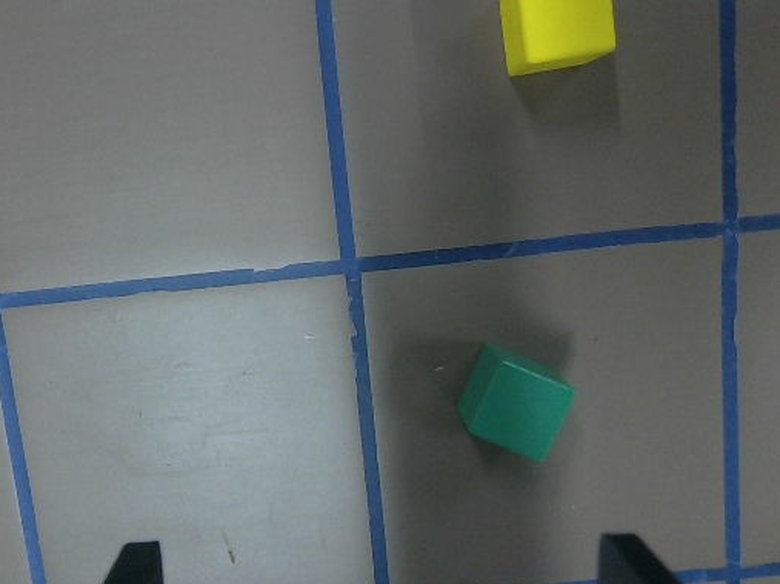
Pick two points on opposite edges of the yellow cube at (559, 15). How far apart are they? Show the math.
Physical size ≈ 6.0 cm
Opposite edges: (501, 25), (611, 7)
Apparent size = √((611 − 501)² + (25 − 7)²) = 111 px
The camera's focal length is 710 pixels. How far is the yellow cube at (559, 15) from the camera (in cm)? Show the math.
Depth = focal length × physical size / apparent size = 710 × 6.0 / 111 = 38.4 cm
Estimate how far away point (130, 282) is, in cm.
46.7
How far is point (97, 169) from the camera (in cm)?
45.6
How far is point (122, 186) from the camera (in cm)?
45.7
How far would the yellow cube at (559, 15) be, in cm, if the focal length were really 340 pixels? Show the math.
Depth = focal length × physical size / apparent size = 340 × 6.0 / 111 = 18.4 cm
